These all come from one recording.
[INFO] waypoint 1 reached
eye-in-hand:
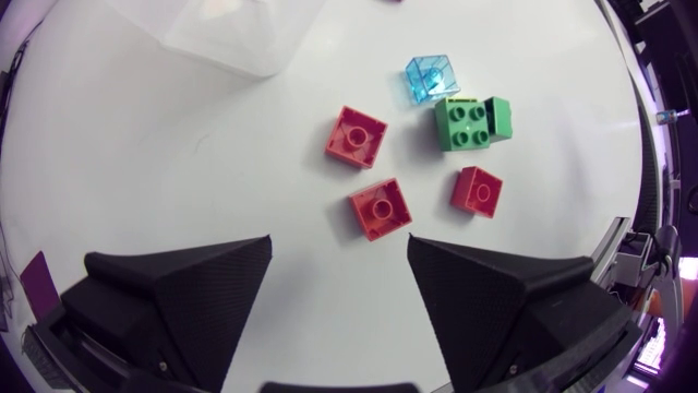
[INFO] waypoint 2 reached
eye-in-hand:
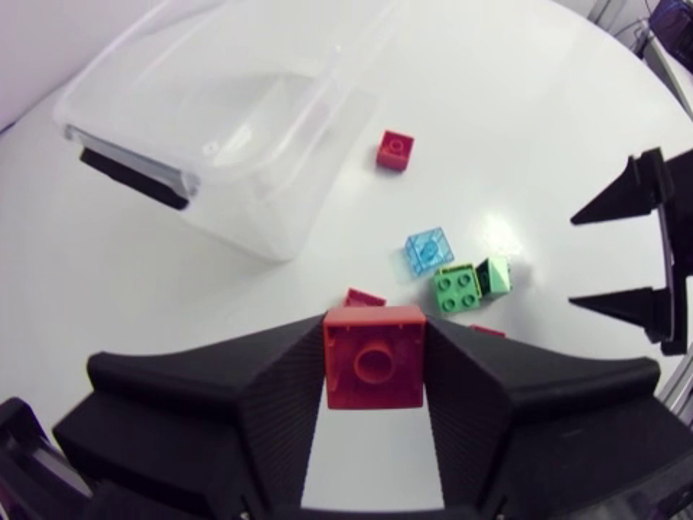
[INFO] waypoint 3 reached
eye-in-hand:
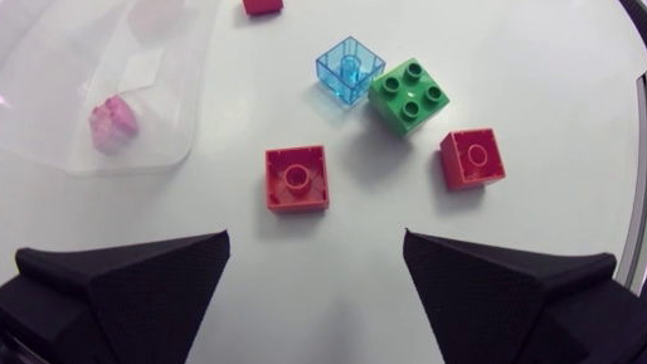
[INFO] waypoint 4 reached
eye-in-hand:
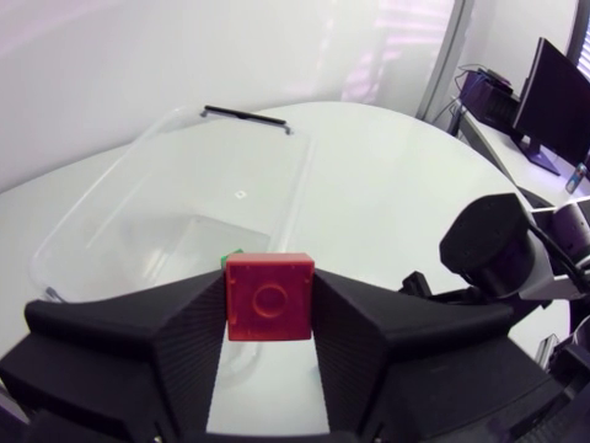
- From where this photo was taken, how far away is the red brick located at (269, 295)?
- ~0.099 m
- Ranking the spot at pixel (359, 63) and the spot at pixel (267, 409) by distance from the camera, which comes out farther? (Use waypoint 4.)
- The spot at pixel (359, 63)
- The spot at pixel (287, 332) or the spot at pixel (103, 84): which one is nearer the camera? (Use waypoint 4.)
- The spot at pixel (287, 332)
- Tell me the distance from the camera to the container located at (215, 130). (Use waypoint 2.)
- ~0.325 m
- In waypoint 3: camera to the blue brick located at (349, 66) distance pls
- ~0.166 m
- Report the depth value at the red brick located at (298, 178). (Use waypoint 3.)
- ~0.155 m
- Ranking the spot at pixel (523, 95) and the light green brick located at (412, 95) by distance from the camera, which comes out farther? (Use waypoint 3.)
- The spot at pixel (523, 95)
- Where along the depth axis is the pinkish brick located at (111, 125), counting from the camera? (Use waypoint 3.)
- ~0.166 m
